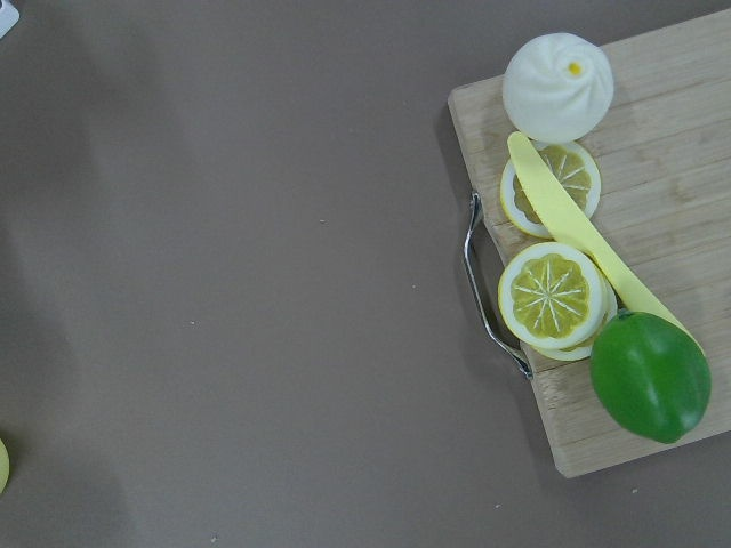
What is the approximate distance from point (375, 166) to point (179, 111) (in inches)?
5.07

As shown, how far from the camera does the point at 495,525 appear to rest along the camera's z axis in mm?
331

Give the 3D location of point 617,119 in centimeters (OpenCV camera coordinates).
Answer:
(15.1, -9.5, 31.9)

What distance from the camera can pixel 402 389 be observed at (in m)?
0.33

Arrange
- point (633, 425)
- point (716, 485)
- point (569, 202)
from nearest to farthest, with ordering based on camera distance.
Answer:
point (633, 425)
point (569, 202)
point (716, 485)

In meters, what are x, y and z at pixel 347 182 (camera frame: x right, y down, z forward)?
(-0.012, -0.060, 0.334)

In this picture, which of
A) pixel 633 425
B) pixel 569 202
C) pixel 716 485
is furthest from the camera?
pixel 716 485

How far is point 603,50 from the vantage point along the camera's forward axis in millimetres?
321

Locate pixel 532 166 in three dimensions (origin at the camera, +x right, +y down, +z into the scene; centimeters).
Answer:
(9.7, -6.5, 31.1)

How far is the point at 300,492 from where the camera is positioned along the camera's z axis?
1.093 feet

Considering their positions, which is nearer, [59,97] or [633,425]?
[633,425]

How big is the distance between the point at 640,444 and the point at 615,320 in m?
0.09

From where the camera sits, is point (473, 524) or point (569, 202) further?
point (473, 524)

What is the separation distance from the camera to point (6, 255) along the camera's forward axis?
33.9 centimetres

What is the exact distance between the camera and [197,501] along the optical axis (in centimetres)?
33.4

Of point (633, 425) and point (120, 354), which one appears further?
point (120, 354)

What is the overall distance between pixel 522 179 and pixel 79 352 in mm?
294

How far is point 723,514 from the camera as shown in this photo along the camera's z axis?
32.9 centimetres

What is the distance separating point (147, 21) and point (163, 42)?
0.058 ft

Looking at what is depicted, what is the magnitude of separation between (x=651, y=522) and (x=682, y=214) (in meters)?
0.19

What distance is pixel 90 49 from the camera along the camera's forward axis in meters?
0.34

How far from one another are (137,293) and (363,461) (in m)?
0.18

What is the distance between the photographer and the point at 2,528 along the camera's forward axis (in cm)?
33.7
